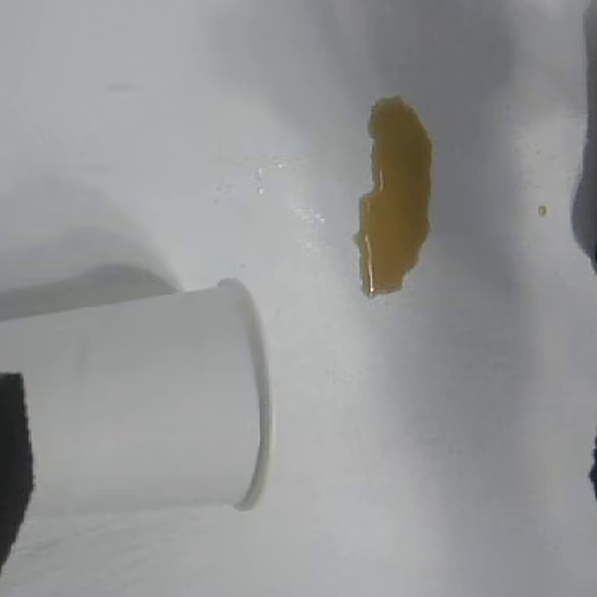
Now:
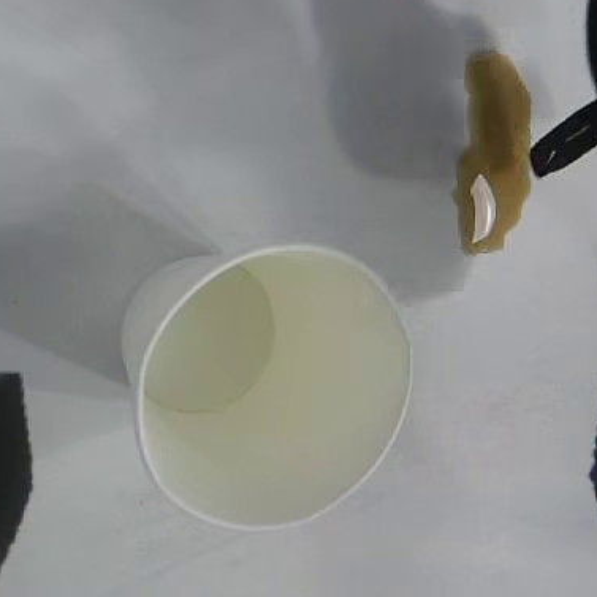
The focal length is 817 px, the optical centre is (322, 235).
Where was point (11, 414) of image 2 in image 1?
on the gripper
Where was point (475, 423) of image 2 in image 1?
[372, 457]
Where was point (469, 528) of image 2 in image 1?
[364, 558]
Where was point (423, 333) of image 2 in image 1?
[324, 373]
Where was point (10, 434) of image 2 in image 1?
on the gripper
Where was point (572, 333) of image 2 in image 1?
[464, 367]
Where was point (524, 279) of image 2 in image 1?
[421, 317]
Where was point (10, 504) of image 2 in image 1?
on the gripper
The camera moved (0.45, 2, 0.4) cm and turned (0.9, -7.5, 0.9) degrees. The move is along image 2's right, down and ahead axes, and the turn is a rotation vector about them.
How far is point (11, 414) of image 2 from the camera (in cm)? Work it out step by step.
Same point in image 1: it moves with the camera, so can't triangulate
Estimated depth ~ 11.7 cm
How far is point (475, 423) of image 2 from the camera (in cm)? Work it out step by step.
Same point in image 1: (372, 457)
Lens distortion: small
Without the rotation = (372, 457) rotated by (-0.9, 7.5, -0.9) degrees = (485, 473)
Shift in y = 473 - 423 = 50 px
Pixels from centre = 473 - 235 = 238 px
Depth = (focal length * move down - pixels from centre * move ahead) / shift = (817 * 2 - 238 * 0.4) / 50 = (1634 - 95.2) / 50 = 1538.8 / 50 = 30.8 cm
